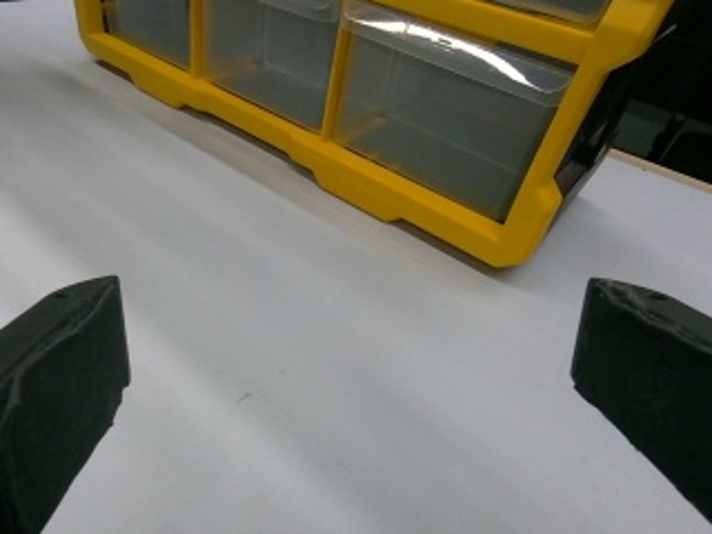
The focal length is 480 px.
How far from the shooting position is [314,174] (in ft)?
0.99

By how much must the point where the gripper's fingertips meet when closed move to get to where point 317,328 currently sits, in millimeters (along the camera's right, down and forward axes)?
(-15, 18, 99)

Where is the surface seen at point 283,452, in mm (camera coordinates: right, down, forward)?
(-25, 64, 164)

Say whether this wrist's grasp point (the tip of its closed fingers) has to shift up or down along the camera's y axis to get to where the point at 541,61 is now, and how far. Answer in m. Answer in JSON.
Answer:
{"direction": "up", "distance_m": 0.095}

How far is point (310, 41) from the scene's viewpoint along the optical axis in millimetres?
275

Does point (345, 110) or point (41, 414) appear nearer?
point (41, 414)

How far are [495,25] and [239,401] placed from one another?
187 mm

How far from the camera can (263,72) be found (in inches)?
12.04

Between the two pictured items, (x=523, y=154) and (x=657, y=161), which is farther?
(x=657, y=161)

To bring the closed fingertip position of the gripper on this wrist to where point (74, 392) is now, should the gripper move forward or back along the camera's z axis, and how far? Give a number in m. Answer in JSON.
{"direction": "back", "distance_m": 0.044}

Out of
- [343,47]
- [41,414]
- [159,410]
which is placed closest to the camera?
[41,414]

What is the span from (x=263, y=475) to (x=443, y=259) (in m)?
0.16

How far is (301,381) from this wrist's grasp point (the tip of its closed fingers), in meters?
0.09

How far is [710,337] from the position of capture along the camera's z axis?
7.5 cm

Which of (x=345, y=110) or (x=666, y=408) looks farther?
(x=345, y=110)

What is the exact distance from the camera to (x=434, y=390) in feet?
0.65

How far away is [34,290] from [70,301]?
0.15 meters

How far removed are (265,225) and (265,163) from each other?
0.07 m

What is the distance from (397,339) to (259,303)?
0.06 metres

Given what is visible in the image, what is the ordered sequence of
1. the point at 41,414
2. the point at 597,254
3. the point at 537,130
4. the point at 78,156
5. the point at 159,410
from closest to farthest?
the point at 41,414, the point at 159,410, the point at 537,130, the point at 78,156, the point at 597,254

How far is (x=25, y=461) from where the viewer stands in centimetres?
5.7

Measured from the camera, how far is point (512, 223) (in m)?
0.24

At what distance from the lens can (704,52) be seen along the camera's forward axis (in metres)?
0.90

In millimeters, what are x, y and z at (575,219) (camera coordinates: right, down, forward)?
(143, -31, 333)

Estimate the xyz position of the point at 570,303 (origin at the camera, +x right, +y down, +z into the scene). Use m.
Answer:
(0.110, 0.019, 0.261)

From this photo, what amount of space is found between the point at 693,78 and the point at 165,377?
1.08 metres

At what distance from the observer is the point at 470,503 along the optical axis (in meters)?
0.16
